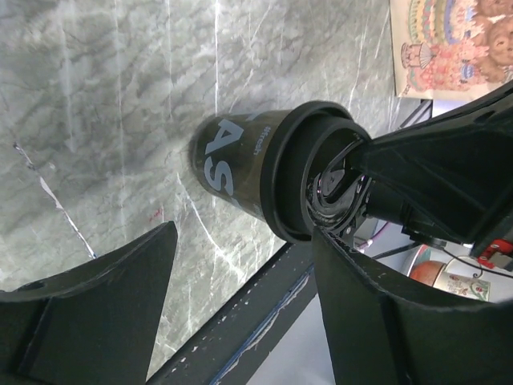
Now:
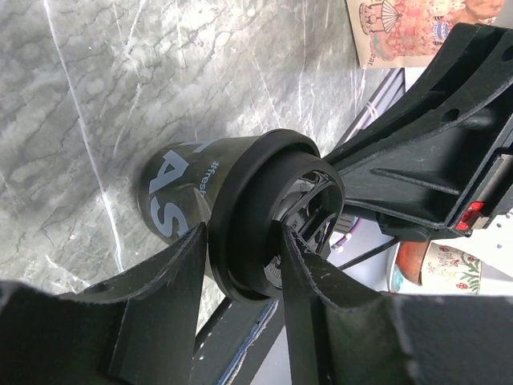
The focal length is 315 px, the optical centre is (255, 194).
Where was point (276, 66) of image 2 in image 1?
[337, 78]
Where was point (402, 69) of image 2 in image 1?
[431, 104]
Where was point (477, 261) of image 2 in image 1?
[485, 292]
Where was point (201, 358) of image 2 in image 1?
[246, 303]
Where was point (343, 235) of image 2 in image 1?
[365, 241]
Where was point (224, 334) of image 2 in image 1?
[266, 289]
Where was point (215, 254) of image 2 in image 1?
moved
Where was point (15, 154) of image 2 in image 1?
[179, 96]
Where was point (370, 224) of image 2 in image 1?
[388, 239]
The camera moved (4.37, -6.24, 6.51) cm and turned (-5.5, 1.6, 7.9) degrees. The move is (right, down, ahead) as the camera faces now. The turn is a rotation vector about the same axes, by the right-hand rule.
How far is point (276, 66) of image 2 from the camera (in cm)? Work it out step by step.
Same point in image 1: (337, 78)
Lens distortion: small
Corrected for the turn = (337, 78) rotated by (5.5, -1.6, -7.9) degrees = (312, 33)
Disparity in x = 312 - 276 = 36 px
Pixels from centre = 312 - 255 = 57 px
Depth = (focal length * move right - pixels from centre * move ahead) / disparity = (315 * 4.37 - 57 * 6.51) / 36 = (1376.55 - 371.07) / 36 = 1005.48 / 36 = 27.9 cm
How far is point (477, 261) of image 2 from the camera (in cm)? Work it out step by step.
Same point in image 1: (485, 292)
Lens distortion: small
Corrected for the turn = (485, 292) rotated by (5.5, -1.6, -7.9) degrees = (476, 228)
Disparity in y = 228 - 261 = -33 px
Pixels from centre = 228 - 194 = 34 px
Depth = (focal length * move down - pixels from centre * move ahead) / disparity = (315 * (-6.24) - 34 * 6.51) / (-33) = (-1965.6 - 221.34) / (-33) = -2186.94 / (-33) = 66.3 cm
